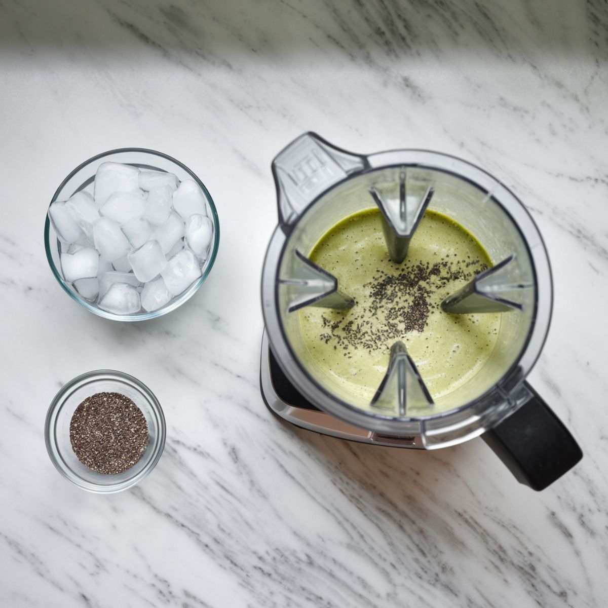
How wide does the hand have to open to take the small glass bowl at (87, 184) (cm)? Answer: Approximately 12 cm.
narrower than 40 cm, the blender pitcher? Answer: Yes.
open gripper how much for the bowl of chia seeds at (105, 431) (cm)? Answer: 9 cm wide.
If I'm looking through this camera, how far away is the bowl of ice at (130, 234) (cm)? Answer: It's about 71 cm away.
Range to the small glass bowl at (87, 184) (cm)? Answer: I'd say 73 cm.
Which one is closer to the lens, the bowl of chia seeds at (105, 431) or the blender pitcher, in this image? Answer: Looks like the blender pitcher.
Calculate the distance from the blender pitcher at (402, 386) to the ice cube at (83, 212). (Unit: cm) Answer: About 26 cm.
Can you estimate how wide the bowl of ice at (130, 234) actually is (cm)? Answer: About 12 cm, judging by the image.
